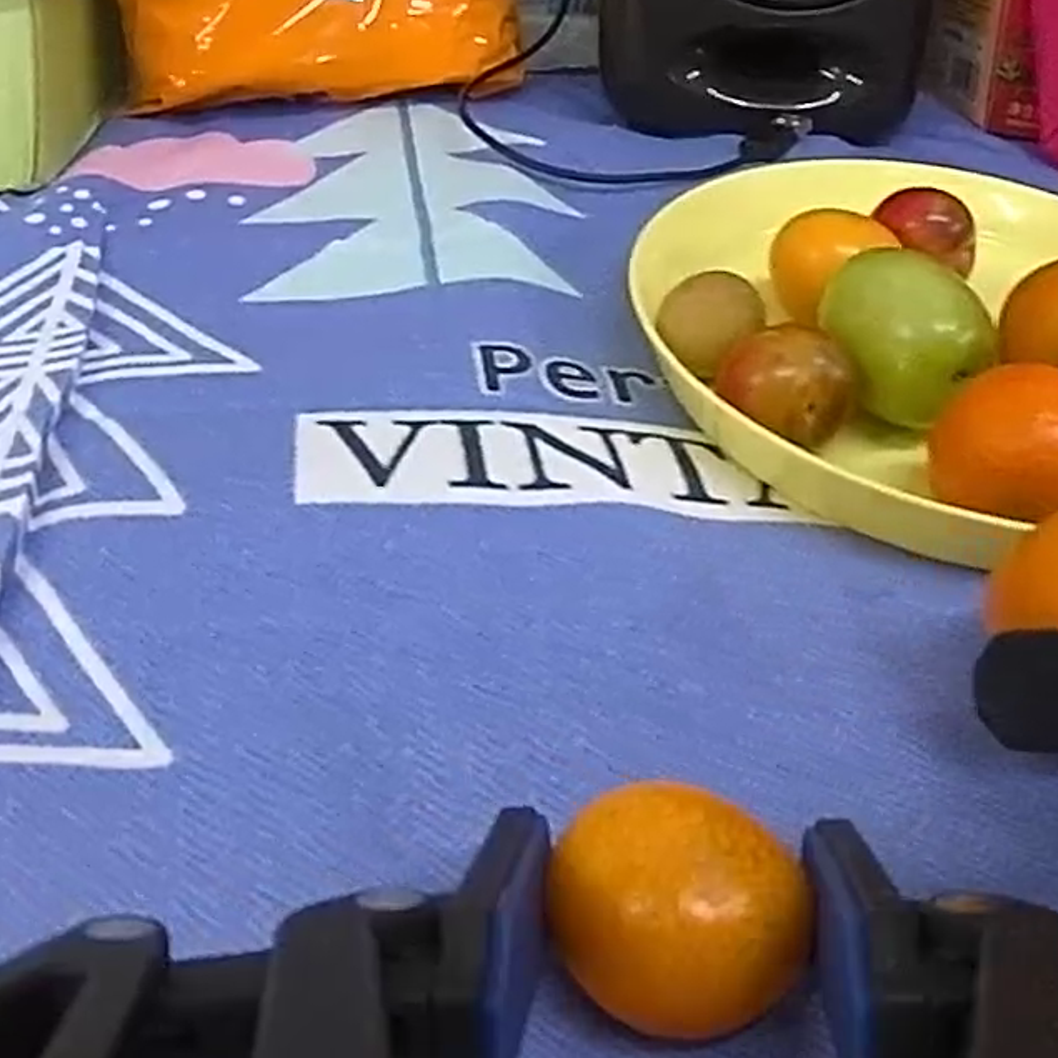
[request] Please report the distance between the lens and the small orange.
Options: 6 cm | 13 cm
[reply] 13 cm
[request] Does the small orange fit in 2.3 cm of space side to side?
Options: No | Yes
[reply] No
